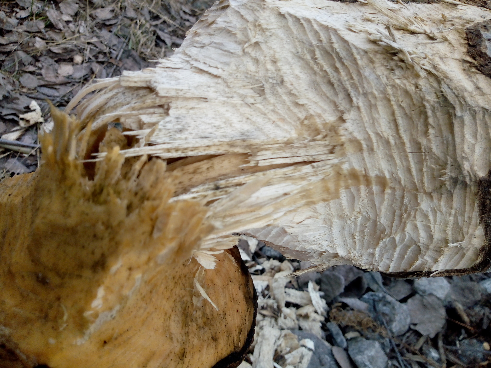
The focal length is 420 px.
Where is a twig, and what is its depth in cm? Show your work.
Position in the image: (460, 323)
Edge pixels: (445, 317), (475, 330)
Span in pixels = √((475 − 445)² + (330 − 317)²) = 33 px
Physical span ≈ 3.7 cm
Distance = focal length × physical span / span in pixels = 420 × 3.7 / 33 = 47.1 cm
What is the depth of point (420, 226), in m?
0.27
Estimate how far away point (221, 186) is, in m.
0.24
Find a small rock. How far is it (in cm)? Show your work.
Position in the image: (388, 311)
Edge pixels: (365, 294), (408, 328)
Span in pixels = √((408 − 365)² + (328 − 294)²) = 55 px
Physical span ≈ 6.0 cm
Distance = focal length × physical span / span in pixels = 420 × 6.0 / 55 = 45.8 cm
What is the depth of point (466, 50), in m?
0.26
